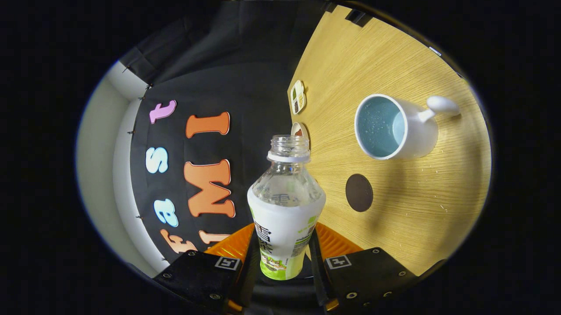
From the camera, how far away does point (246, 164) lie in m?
0.78

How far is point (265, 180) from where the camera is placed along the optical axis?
101 mm

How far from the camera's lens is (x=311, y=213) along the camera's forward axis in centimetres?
8.9

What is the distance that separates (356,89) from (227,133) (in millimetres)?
728

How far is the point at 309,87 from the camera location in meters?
0.55

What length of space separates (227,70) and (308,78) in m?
0.73

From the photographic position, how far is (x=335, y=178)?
0.45 meters

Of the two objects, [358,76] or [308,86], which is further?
[308,86]

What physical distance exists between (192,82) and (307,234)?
1307mm

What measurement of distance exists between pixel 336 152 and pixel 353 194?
0.529ft

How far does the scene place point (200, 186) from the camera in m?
0.73

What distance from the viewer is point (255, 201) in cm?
9.2

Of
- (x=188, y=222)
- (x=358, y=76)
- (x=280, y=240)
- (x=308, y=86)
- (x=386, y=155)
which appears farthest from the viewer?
(x=188, y=222)

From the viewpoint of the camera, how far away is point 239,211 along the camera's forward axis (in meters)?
0.75

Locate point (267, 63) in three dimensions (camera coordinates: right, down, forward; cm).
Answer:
(-13.0, -89.0, 85.1)

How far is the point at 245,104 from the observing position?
82.4 centimetres

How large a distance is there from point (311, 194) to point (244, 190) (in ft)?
2.38

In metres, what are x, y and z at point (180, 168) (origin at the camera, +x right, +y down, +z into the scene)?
(-0.653, 0.036, 0.733)

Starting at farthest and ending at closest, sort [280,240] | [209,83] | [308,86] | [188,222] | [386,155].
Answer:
[209,83], [188,222], [308,86], [386,155], [280,240]

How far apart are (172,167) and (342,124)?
0.97m

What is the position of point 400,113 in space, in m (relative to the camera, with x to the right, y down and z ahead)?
(0.208, -0.101, 0.177)

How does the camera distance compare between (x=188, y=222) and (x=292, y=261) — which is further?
(x=188, y=222)

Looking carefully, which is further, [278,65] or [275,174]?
[278,65]
